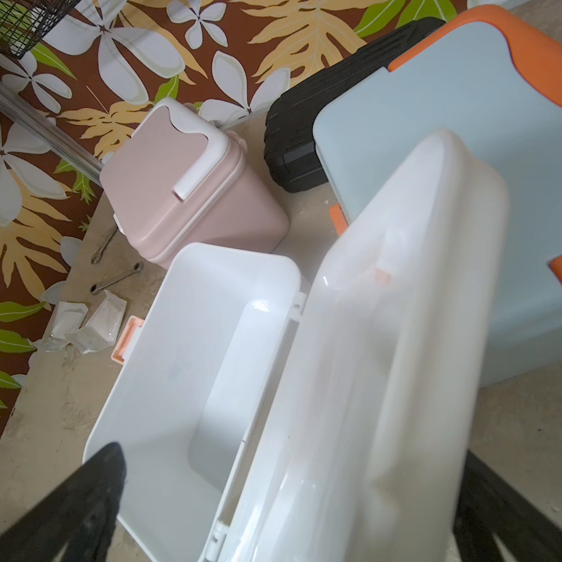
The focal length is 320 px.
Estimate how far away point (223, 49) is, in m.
0.555
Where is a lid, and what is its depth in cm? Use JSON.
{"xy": [155, 174], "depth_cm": 36.4}
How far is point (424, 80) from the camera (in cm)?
22.3
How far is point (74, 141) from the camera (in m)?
0.792
